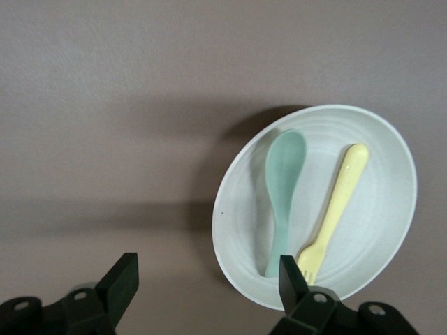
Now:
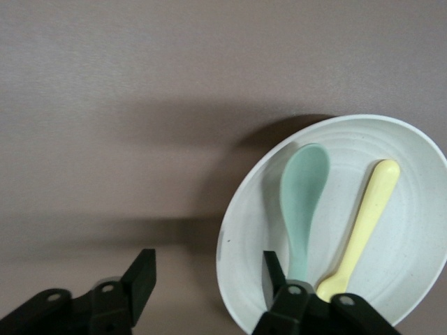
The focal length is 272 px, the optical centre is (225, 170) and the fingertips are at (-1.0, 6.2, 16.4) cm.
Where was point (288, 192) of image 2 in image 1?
[272, 172]
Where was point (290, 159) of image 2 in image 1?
[272, 143]
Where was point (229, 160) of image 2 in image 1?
[221, 145]
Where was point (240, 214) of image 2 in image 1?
[231, 192]
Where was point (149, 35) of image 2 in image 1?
[155, 38]
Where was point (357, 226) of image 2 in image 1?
[332, 201]
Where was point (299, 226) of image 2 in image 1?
[282, 201]
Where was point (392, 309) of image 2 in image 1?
[363, 273]
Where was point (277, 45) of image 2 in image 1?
[263, 45]
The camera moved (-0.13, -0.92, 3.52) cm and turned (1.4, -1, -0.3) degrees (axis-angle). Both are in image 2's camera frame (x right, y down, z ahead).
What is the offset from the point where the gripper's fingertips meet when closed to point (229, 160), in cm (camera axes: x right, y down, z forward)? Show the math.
Match in image 1: (221, 145)
Lens distortion: small
With the camera's turn undone = (221, 145) rotated by (-1.4, 1, 0.3) degrees = (226, 152)
Shift in y = 152 - 160 = -8 px, too small to triangulate
Depth: about 19.6 cm
Right of the camera = (x - centre x) * depth / focal length = (229 - 225) * 19.6 / 272 = 0.3 cm
Down from the camera = (y - centre y) * depth / focal length = (160 - 170) * 19.6 / 272 = -0.7 cm
Offset = (right, down, depth) - fingertips = (0.3, -0.7, 19.6) - (-1.0, 6.2, 16.4) = (1.3, -6.9, 3.2) cm
Is that point where the fingertips would close? no
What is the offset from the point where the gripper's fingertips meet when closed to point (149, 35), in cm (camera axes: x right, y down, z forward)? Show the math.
Match in image 1: (155, 38)
Lens distortion: small
With the camera's turn undone = (155, 38) rotated by (-1.4, 1, 0.3) degrees = (161, 46)
Shift in x = 161 - 149 = 12 px
Pixels from centre = 161 - 225 = -64 px
Depth = (focal length * move right - pixels from centre * move ahead) / shift = (272 * (-0.13) - (-64) * 3.52) / 12 = (-35.36 - (-225.28)) / 12 = 189.92 / 12 = 15.8 cm
Right of the camera = (x - centre x) * depth / focal length = (149 - 225) * 15.8 / 272 = -4.4 cm
Down from the camera = (y - centre y) * depth / focal length = (35 - 170) * 15.8 / 272 = -7.8 cm
Offset = (right, down, depth) - fingertips = (-4.4, -7.8, 15.8) - (-1.0, 6.2, 16.4) = (-3.4, -14.0, -0.6) cm
Is that point where the fingertips would close? no
